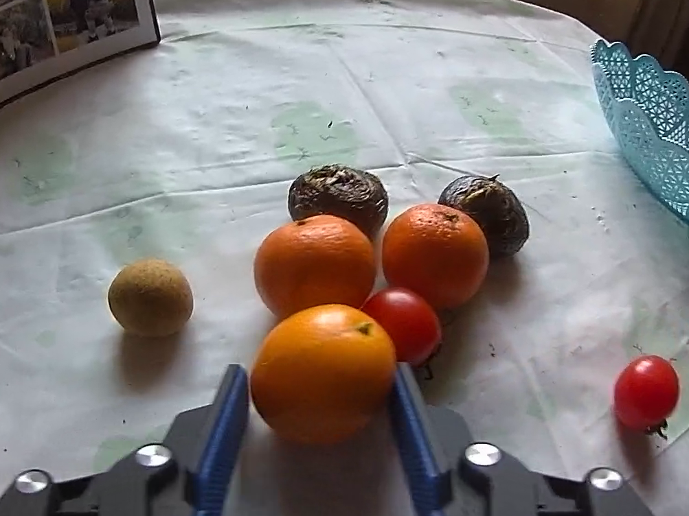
(1) Give an estimate of the distance between the orange at (323,370) and the red tomato at (407,322). [cm] Return JSON.
Solution: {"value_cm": 3.6}
(2) Does the orange at (323,370) measure less than 2cm from side to side? Return JSON.
Solution: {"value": false}
(3) Now determine: the tan round fruit at (149,297) or the orange at (323,370), which is farther from the camera? Return JSON.
Solution: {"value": "tan round fruit"}
